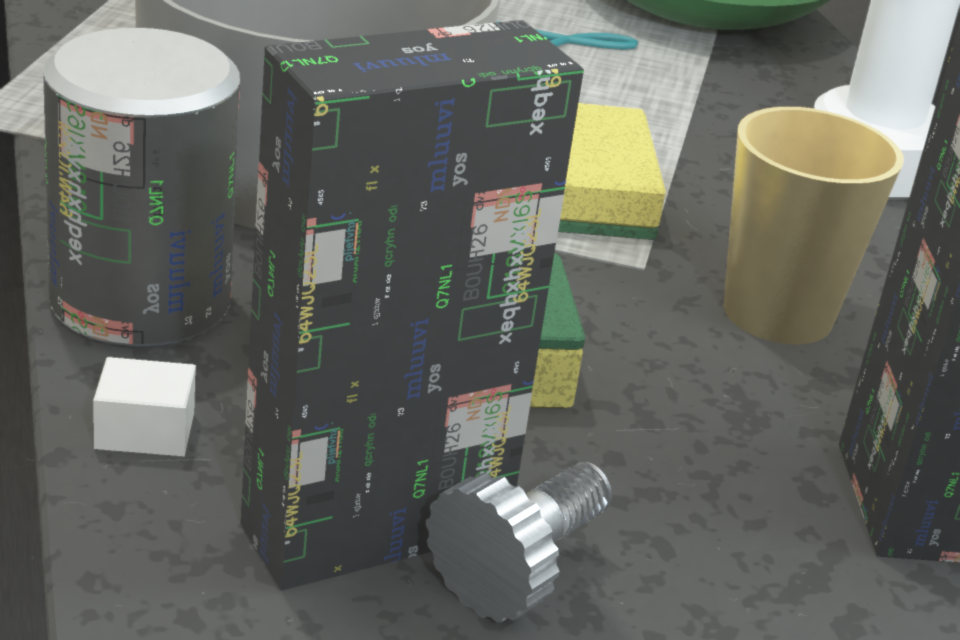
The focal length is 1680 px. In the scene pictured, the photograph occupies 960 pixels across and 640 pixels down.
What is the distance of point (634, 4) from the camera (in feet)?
3.371

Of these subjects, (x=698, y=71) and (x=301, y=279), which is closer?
(x=301, y=279)

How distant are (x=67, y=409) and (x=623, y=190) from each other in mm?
283

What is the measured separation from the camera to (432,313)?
1.741 ft

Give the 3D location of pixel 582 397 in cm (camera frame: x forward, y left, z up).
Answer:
(68.3, -4.2, -3.1)

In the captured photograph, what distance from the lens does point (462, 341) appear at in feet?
1.783

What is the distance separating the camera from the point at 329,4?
87.7 centimetres

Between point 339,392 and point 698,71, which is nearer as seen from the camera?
point 339,392

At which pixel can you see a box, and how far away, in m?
(396, 282), 0.517 m

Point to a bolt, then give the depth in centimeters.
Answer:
[510,536], 54.0 centimeters

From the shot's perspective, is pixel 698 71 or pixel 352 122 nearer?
pixel 352 122

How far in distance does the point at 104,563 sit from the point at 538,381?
0.187 m

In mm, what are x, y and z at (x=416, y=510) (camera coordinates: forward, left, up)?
(575, 22, -65)

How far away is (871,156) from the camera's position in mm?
730

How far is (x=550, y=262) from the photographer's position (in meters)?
0.544

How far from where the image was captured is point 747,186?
70.6 cm

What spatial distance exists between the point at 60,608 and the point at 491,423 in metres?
0.154

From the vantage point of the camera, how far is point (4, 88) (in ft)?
2.803

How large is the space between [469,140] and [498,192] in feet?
0.076
